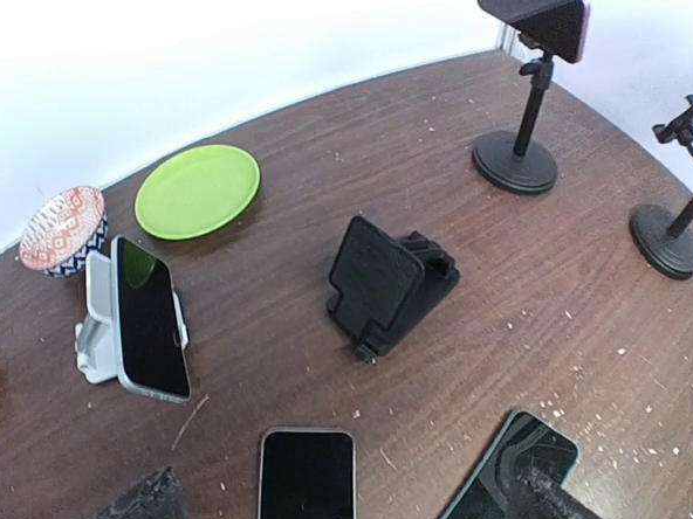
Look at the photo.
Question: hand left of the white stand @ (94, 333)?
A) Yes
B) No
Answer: B)

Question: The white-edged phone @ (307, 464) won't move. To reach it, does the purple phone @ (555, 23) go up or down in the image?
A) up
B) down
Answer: B)

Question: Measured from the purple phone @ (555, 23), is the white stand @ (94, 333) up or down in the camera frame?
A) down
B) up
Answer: A)

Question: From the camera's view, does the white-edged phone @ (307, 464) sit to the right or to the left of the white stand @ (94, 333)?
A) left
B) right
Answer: B)

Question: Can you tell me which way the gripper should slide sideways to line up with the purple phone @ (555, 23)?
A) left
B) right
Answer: B)

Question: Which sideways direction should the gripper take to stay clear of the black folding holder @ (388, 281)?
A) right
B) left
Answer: B)

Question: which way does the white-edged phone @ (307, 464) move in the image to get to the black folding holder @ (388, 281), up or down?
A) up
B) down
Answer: A)

